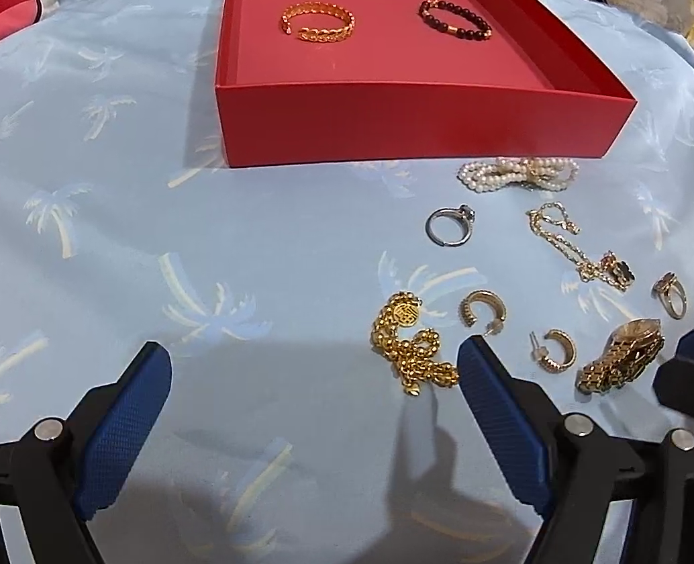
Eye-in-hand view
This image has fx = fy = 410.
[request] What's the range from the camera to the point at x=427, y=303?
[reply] 0.157 meters
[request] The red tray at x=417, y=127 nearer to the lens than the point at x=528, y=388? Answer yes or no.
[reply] no
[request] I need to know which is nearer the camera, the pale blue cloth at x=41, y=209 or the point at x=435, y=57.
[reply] the pale blue cloth at x=41, y=209
